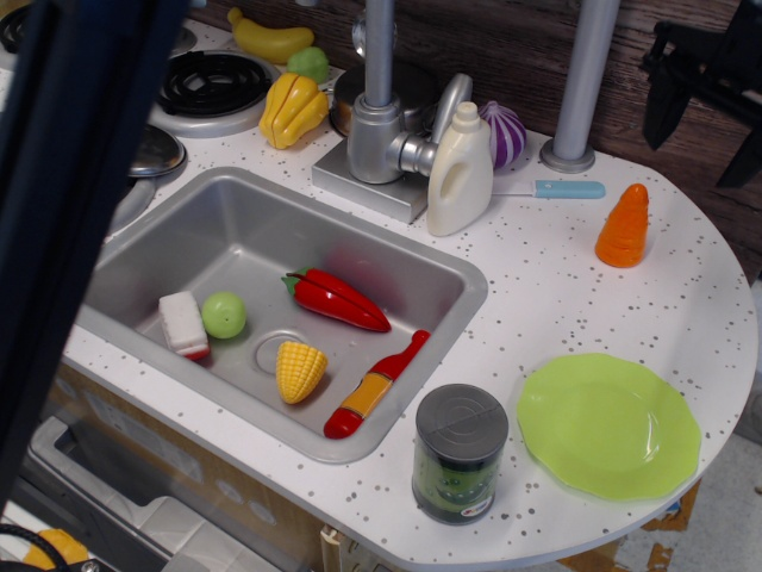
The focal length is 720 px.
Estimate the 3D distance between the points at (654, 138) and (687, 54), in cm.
5.0
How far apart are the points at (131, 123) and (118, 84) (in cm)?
0.9
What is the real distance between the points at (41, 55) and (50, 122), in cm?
1.2
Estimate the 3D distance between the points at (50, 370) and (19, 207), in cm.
4.3
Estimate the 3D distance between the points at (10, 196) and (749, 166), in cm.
37.7
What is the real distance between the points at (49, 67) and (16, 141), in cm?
1.7
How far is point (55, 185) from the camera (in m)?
0.138
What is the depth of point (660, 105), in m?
0.411
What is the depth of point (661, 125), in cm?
42.2
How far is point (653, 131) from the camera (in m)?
0.425
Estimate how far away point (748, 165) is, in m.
0.394
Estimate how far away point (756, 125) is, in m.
0.378
